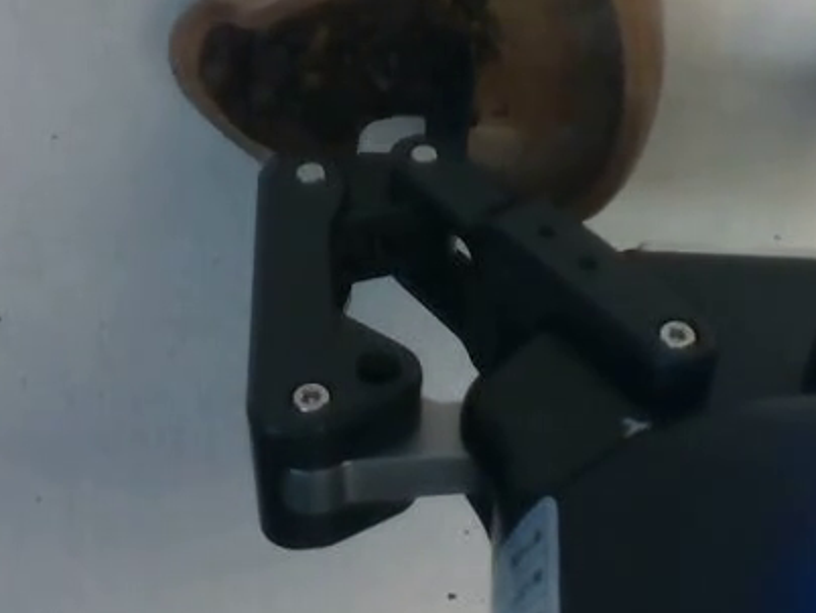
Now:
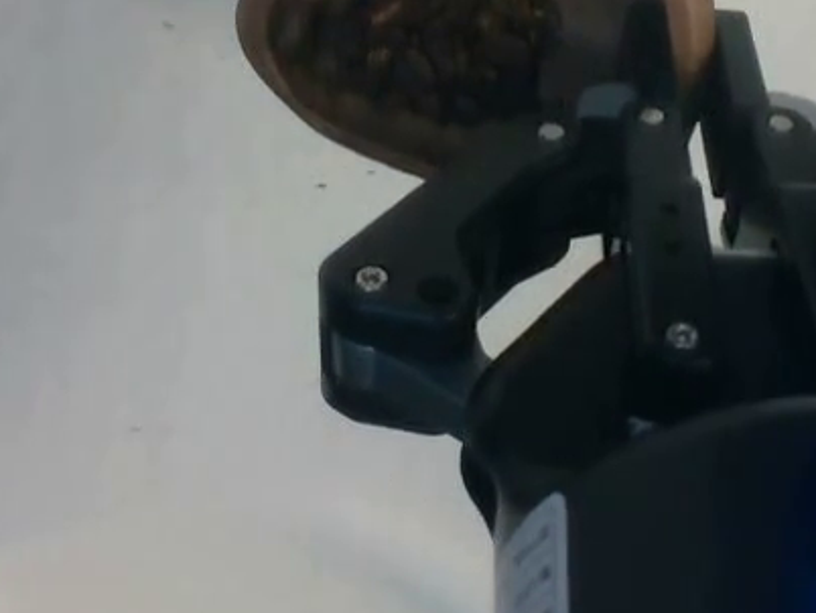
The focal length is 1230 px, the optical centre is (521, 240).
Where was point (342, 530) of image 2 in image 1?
out of view
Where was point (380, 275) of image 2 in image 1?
moved
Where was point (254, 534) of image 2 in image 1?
out of view
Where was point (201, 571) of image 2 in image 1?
out of view
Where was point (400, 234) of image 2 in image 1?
moved
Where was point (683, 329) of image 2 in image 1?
moved
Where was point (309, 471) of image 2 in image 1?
out of view
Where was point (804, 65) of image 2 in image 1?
out of view
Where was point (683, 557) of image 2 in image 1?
on the gripper
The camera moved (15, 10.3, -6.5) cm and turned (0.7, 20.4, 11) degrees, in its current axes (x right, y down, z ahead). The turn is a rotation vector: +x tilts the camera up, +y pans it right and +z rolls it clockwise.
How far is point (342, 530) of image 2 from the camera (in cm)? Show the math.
Same point in image 1: out of view, so can't triangulate
Depth by eye ~ 63.2 cm
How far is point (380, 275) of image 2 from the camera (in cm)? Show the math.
Same point in image 1: it moved, so can't triangulate
Depth by eye ~ 15.1 cm
